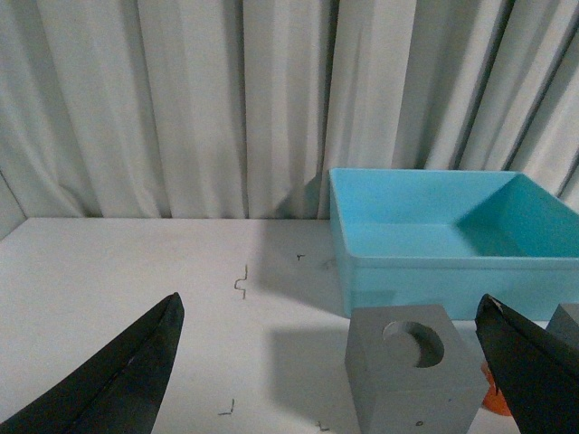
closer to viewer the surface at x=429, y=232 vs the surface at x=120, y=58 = the surface at x=120, y=58
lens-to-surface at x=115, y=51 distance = 48 centimetres
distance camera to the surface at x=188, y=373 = 38 centimetres
